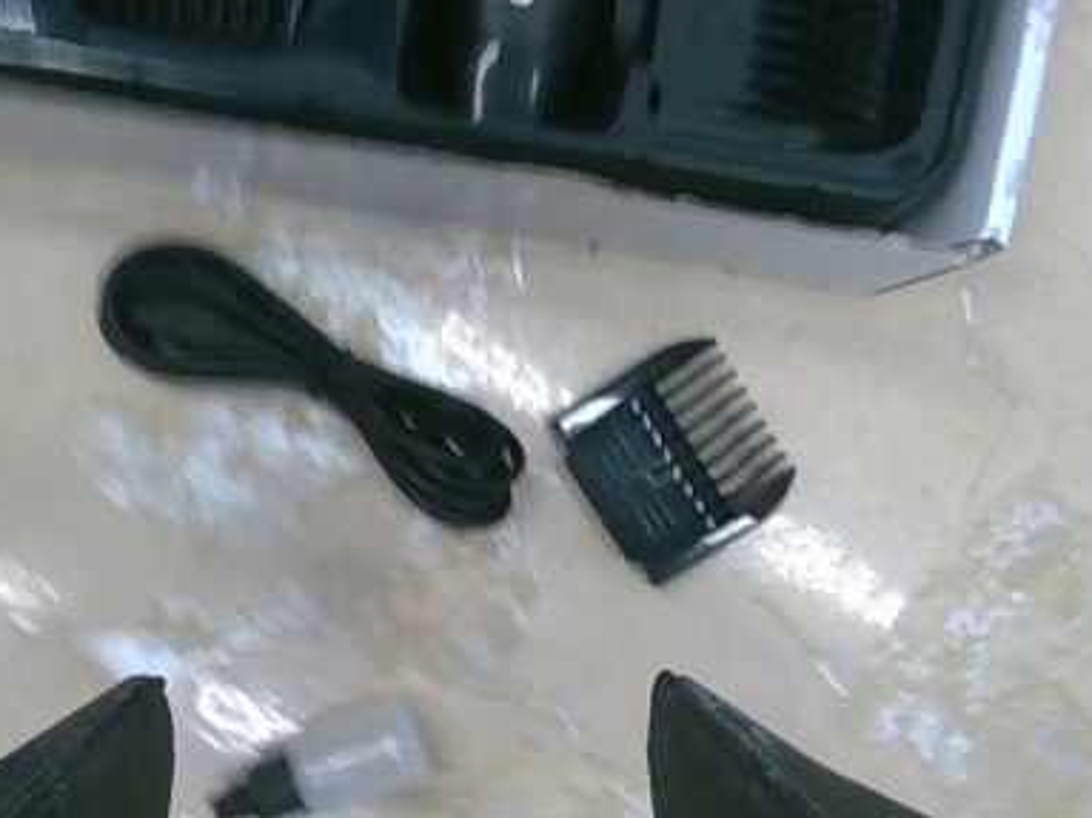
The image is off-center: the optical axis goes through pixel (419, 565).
> Assuming the axes x forward, y right, z down, what is the location of the black comb attachment in centimeters relative to the camera?
(27.2, 6.2, -2.7)
